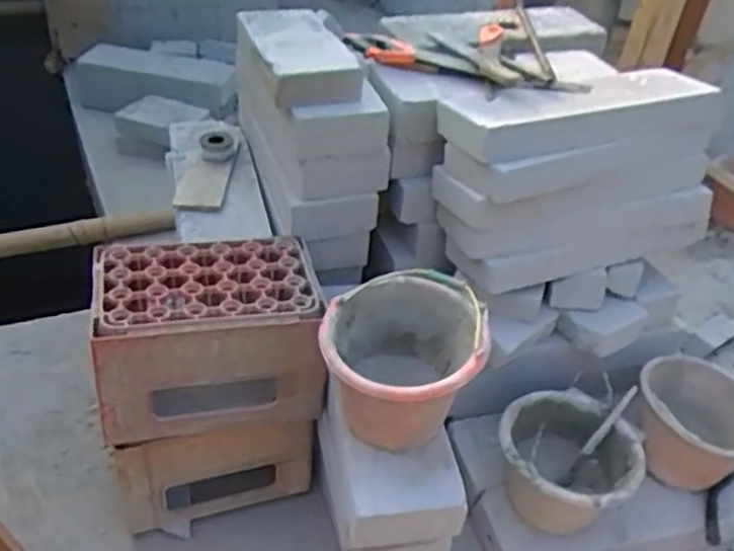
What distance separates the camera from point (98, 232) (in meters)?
2.524

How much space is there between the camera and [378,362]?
151.6 centimetres

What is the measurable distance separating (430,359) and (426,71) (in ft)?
2.195

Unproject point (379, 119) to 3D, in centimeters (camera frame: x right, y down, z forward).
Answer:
(2.6, -33.8, 162.4)

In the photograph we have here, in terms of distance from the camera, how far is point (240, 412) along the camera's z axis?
61.03 inches

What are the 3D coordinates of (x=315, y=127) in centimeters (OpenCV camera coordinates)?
(-10.7, -30.8, 155.7)

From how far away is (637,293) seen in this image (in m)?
1.837

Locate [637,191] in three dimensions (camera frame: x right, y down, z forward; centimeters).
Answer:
(61.7, -19.1, 171.4)

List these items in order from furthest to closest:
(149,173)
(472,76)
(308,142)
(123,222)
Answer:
(149,173) > (123,222) > (472,76) > (308,142)

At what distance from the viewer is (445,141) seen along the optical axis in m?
1.645

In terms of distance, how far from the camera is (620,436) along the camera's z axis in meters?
1.660

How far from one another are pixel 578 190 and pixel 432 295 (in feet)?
1.520

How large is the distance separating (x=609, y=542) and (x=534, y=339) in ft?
1.579

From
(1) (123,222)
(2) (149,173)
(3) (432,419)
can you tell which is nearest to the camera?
(3) (432,419)

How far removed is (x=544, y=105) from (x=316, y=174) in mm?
503

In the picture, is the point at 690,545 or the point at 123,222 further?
the point at 123,222

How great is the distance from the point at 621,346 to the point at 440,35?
3.101 feet

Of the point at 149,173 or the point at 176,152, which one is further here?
the point at 149,173

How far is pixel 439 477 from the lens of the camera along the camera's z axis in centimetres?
132.9

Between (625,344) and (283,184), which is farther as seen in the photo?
(625,344)

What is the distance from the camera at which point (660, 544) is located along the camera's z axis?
1723 millimetres

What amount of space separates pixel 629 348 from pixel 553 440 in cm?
34.4

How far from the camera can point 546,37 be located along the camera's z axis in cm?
203.8
